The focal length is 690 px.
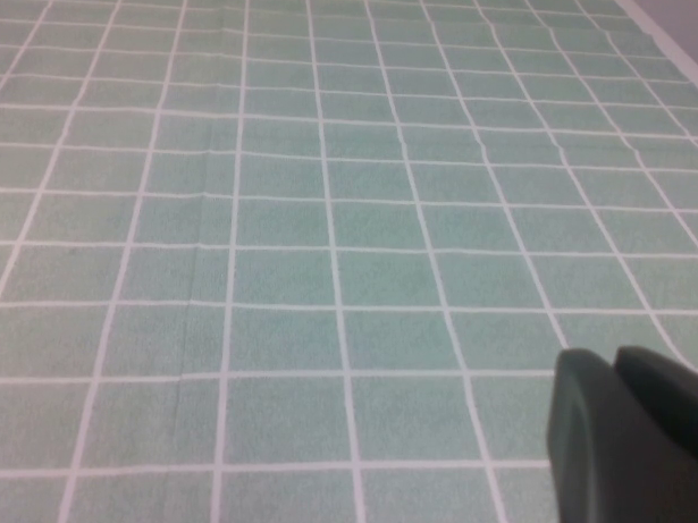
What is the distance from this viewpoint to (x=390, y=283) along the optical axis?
0.314 m

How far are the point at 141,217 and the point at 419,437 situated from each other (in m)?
0.175

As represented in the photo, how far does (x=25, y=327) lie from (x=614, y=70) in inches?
17.09

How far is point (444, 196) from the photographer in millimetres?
371

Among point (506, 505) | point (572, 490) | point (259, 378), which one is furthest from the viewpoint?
point (259, 378)

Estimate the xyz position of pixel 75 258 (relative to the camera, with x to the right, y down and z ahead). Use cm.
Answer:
(-12.2, -0.1, 31.0)

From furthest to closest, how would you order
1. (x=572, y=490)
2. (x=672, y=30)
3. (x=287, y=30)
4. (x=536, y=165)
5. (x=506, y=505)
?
(x=672, y=30)
(x=287, y=30)
(x=536, y=165)
(x=506, y=505)
(x=572, y=490)

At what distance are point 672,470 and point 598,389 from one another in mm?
20

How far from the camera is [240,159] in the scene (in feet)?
1.250

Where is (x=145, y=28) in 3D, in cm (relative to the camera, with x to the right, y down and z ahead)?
(-14.4, -16.5, 49.5)

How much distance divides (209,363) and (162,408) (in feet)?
0.086

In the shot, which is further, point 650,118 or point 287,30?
point 287,30

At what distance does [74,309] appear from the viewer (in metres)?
0.286

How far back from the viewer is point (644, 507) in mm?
73

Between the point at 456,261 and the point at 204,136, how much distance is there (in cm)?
16.5

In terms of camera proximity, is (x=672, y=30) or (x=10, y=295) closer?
(x=10, y=295)

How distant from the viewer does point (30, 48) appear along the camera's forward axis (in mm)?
459

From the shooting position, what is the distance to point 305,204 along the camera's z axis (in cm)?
35.5

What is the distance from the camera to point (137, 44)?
0.475 m

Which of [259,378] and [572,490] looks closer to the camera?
[572,490]

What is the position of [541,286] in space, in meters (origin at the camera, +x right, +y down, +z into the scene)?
(0.090, 0.012, 0.321)

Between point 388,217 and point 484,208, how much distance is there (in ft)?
0.175

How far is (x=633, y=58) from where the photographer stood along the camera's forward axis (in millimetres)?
535
